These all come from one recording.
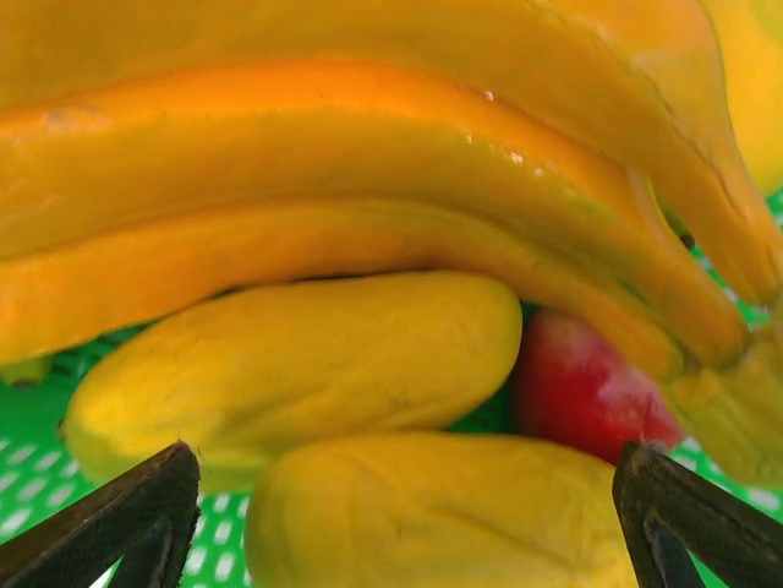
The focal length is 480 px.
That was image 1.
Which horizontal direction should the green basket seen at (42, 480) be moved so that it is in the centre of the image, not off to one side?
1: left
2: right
2
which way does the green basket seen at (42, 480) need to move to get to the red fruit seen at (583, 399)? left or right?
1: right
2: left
1
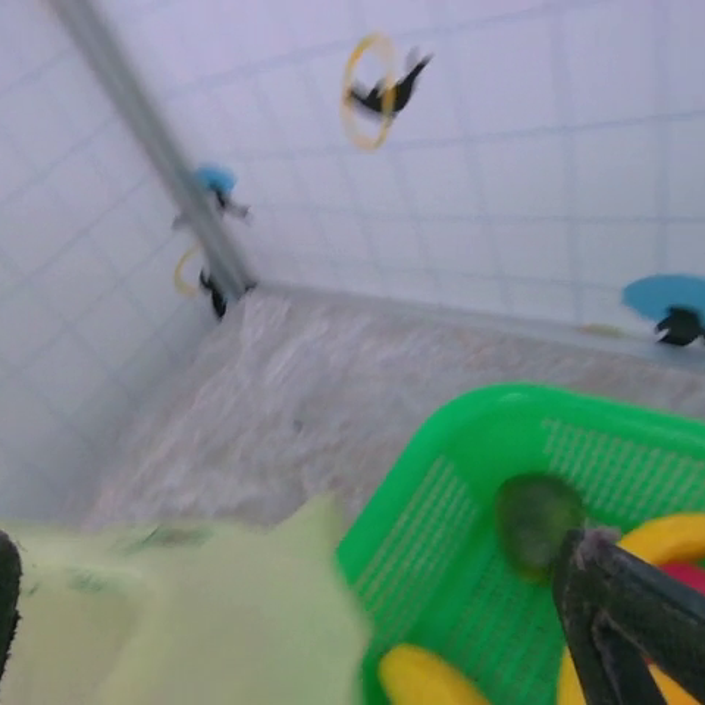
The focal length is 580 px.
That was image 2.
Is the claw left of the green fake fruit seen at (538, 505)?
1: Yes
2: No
1
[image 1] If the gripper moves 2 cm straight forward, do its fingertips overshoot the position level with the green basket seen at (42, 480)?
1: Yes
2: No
2
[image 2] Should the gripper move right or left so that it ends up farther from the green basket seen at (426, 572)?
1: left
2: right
1
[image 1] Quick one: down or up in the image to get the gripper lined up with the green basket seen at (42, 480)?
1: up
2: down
2
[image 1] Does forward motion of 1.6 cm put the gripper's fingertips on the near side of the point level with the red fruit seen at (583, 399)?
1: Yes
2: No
1
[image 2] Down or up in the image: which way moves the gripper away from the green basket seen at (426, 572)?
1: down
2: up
2
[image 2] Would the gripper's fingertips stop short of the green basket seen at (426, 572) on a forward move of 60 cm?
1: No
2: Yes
1
